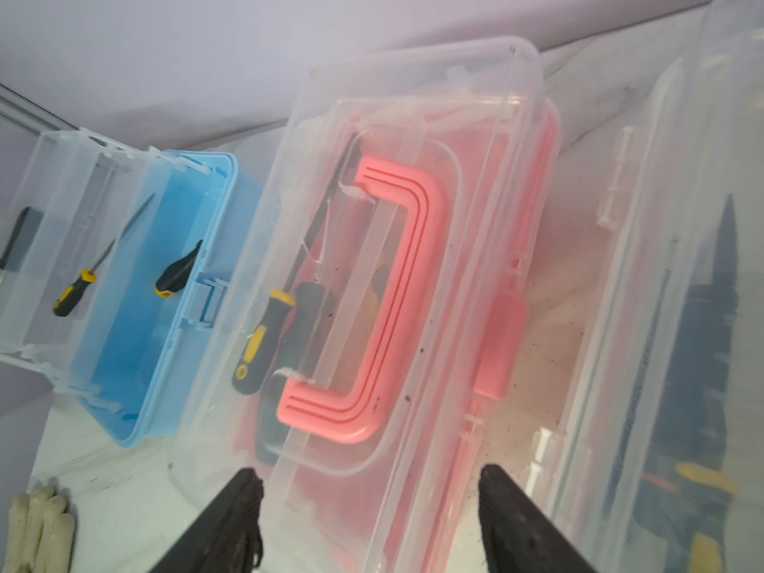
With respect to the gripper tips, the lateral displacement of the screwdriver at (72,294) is 313 millimeters left.
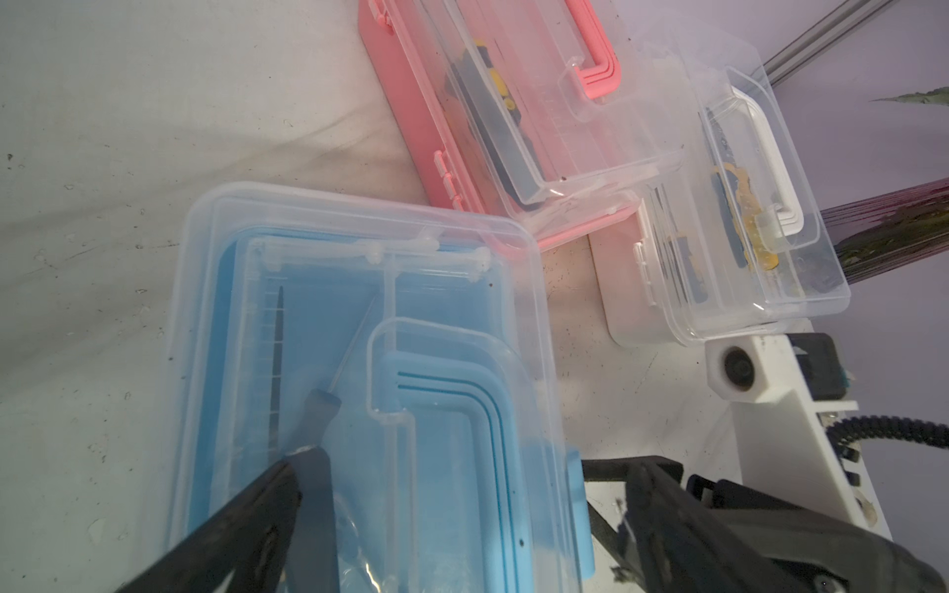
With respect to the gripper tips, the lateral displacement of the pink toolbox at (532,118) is 40 millimeters right.
